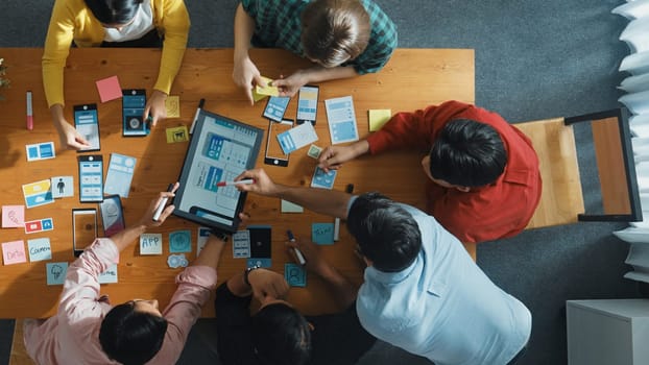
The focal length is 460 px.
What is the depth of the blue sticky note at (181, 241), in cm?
183.4
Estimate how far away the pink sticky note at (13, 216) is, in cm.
179.1
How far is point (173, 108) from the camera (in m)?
1.85
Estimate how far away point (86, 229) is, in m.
1.81
